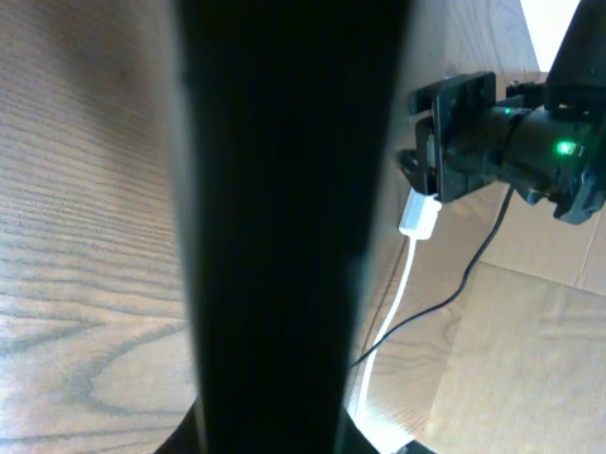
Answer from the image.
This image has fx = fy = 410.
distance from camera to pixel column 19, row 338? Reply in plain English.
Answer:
Close to 20.5 cm.
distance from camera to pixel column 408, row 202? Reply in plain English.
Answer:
Close to 52.8 cm.
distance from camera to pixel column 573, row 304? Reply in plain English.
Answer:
Close to 79.5 cm.
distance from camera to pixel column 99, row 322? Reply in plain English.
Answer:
Close to 23.9 cm.
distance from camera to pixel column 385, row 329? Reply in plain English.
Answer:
Close to 59.2 cm.
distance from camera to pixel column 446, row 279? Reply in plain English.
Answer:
Close to 74.5 cm.
